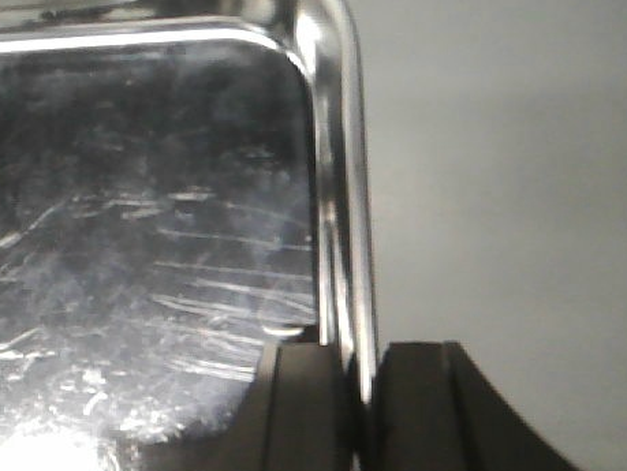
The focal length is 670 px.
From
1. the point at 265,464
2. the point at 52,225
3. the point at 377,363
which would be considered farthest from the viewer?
the point at 52,225

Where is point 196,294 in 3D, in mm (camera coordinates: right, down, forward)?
(-27, 13, 157)

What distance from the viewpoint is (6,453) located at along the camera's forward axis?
151 mm

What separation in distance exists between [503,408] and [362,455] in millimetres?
25

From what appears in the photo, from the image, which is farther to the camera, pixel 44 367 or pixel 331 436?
pixel 44 367

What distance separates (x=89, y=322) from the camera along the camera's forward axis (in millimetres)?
157

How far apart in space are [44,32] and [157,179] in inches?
1.93

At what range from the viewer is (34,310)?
0.159m

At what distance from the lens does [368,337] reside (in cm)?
13.0

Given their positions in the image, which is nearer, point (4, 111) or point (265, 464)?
point (265, 464)

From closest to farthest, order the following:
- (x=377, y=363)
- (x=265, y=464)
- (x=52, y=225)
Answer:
(x=265, y=464), (x=377, y=363), (x=52, y=225)

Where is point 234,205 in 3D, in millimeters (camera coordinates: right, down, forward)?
(-19, -7, 161)

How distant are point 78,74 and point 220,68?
1.40 inches

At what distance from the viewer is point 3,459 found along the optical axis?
0.151m

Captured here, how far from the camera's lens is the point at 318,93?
6.47 inches

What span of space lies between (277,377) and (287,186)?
0.066 meters

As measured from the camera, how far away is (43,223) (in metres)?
0.164

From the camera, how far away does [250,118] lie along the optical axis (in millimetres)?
166

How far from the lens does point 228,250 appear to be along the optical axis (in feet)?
0.519

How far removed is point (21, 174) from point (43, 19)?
39 millimetres

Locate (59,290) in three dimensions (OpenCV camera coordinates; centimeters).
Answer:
(-5.8, 1.2, 16.0)
